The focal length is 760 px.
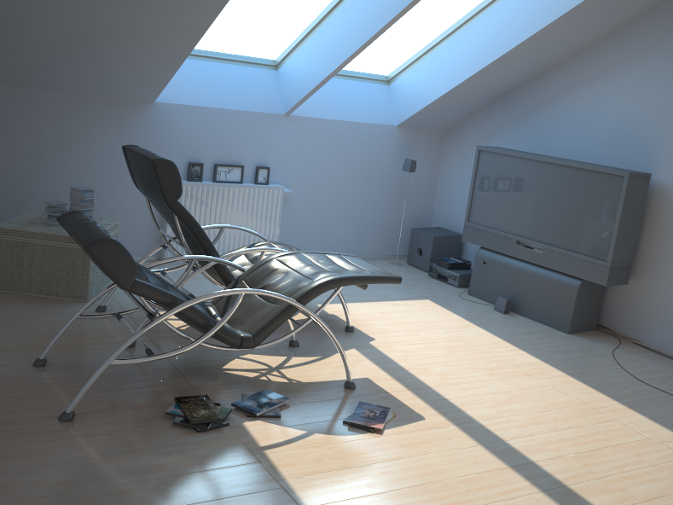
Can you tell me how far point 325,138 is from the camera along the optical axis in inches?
310

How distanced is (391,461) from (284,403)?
788 mm

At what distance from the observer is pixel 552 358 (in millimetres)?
5823

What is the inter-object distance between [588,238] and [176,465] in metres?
4.22

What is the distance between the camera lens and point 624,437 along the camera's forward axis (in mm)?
4526

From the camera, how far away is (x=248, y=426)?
4.03 m

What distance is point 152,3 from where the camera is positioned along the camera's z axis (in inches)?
209

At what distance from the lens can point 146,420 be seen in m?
3.96

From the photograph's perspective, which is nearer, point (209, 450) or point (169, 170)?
point (209, 450)

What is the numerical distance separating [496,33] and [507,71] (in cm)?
44

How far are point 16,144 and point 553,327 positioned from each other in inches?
192

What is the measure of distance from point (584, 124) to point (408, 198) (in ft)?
7.46

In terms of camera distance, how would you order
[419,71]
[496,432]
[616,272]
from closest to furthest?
[496,432] → [616,272] → [419,71]

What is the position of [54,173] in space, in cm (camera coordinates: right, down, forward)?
(-247, -69, 659)

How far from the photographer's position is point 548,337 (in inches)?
251

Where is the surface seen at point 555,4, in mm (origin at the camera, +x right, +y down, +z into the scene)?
(1834, -2074, 6365)

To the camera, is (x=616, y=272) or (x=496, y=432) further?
(x=616, y=272)

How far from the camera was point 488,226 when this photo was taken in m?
7.32

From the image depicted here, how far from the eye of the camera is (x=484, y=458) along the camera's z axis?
4.02 meters

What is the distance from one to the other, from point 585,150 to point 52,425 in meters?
5.21

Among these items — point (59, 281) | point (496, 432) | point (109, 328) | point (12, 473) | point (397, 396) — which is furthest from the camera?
point (59, 281)

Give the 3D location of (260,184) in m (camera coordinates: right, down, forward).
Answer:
(-0.76, -0.68, 7.57)

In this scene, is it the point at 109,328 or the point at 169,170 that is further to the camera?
the point at 109,328
